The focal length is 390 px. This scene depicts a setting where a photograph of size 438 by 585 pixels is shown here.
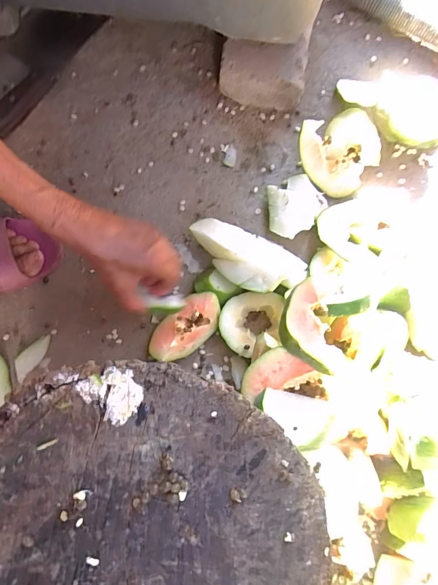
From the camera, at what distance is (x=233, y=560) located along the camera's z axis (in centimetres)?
21.9

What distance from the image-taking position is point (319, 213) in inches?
18.95

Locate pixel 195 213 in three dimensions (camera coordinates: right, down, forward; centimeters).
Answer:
(-3.1, -10.0, 49.2)

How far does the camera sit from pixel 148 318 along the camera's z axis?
44.5 cm

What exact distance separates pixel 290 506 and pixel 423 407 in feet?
0.817

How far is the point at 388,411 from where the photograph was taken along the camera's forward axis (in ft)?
1.333

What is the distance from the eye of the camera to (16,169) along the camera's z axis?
1.014ft

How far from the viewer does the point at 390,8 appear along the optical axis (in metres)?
0.562

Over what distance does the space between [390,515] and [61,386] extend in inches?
13.83

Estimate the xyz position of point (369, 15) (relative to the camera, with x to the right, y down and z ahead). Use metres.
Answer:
(0.216, -0.399, 0.577)

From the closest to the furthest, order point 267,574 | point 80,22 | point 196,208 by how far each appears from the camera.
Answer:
point 267,574
point 196,208
point 80,22

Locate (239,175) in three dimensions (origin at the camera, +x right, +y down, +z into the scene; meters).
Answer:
(0.026, -0.153, 0.513)

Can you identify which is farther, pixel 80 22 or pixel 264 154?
pixel 80 22

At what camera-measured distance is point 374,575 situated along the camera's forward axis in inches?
15.09

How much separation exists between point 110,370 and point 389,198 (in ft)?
1.376

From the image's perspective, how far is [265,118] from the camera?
534 millimetres

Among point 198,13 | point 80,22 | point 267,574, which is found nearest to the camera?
point 267,574

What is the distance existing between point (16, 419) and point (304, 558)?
0.622 ft

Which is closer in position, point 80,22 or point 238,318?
point 238,318

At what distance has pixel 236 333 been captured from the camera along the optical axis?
427 millimetres

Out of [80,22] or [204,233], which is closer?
[204,233]

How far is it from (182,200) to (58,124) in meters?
0.210

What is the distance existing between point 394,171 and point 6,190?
0.464 meters
